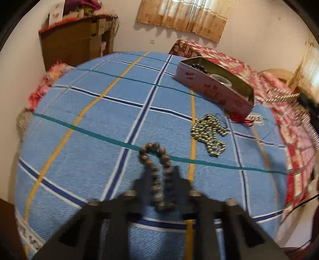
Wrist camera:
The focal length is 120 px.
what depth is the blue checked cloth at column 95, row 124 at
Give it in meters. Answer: 0.142 meters
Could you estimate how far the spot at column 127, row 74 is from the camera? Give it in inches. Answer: 9.4 inches
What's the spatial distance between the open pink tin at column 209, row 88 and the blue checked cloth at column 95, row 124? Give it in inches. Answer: 9.0 inches
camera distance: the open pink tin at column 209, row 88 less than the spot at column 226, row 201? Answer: No
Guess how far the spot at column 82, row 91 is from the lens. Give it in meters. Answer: 0.172 meters
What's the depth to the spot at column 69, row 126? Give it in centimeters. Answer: 12.7 centimeters
